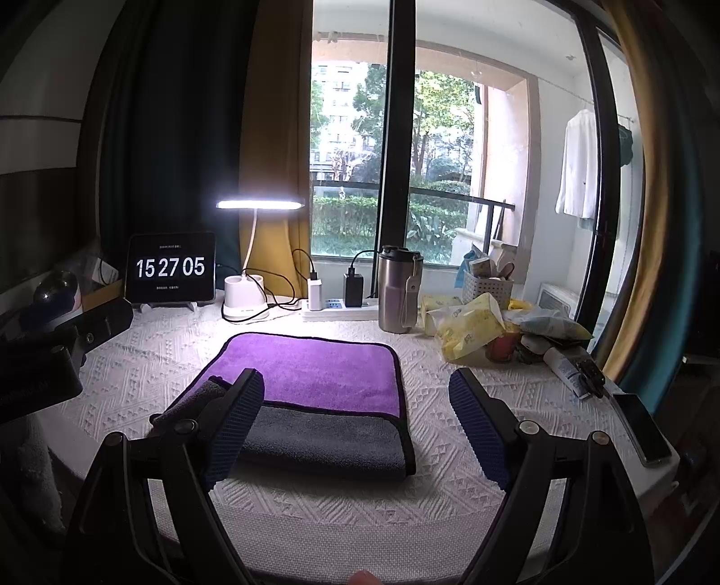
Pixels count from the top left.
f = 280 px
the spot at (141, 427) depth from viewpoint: 232 millimeters
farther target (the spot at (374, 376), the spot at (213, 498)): the spot at (374, 376)
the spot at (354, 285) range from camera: 589 millimeters
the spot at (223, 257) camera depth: 639 millimeters
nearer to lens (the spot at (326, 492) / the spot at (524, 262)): the spot at (326, 492)
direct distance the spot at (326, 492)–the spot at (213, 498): 109 millimeters
